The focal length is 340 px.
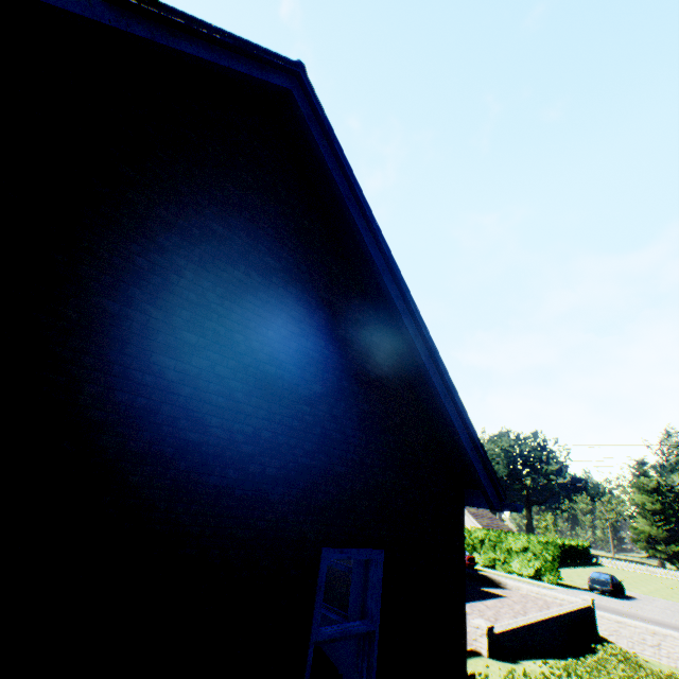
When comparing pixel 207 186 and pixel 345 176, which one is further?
pixel 345 176

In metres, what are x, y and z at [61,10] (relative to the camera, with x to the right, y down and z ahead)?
(-2.03, -2.40, 2.47)

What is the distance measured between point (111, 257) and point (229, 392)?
152cm

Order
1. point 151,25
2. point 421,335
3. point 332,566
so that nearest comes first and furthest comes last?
point 151,25, point 421,335, point 332,566

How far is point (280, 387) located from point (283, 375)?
0.15 metres

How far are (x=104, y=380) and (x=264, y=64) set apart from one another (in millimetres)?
3775

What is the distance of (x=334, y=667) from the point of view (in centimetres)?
455

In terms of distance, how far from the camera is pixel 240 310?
3.54 m

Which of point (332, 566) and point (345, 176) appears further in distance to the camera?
point (332, 566)

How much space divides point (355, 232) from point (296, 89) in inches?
72.6

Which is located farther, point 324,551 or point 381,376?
point 381,376

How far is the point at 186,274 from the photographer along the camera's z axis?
10.6ft

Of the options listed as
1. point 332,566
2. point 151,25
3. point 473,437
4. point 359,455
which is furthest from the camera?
point 332,566

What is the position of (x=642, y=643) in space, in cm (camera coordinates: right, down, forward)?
(1322, 1327, 1482)

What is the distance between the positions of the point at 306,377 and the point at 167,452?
164cm

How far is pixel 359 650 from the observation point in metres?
5.86

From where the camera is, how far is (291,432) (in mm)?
3654

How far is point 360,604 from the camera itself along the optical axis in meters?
6.18

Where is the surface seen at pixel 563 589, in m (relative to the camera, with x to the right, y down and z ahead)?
(18.84, 20.97, 28.50)

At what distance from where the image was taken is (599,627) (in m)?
15.9

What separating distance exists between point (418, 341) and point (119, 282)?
3637mm

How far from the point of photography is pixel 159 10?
116 inches

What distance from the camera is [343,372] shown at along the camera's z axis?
4.40 meters
